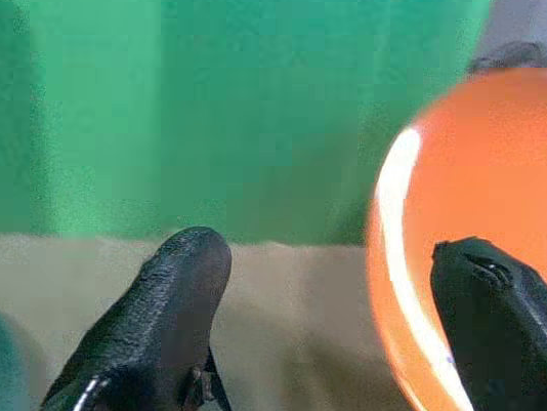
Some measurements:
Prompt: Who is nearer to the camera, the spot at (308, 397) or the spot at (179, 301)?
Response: the spot at (179, 301)

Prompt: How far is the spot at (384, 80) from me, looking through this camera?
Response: 36.5 centimetres

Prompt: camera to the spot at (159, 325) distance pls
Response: 6.6 centimetres

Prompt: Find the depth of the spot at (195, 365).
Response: 7.6 centimetres

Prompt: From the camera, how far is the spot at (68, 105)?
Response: 32.0 centimetres

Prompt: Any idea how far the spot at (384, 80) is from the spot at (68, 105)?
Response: 25.8 centimetres

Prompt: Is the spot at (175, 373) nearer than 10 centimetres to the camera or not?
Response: yep

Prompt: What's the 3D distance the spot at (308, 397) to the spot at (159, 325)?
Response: 21.8 centimetres

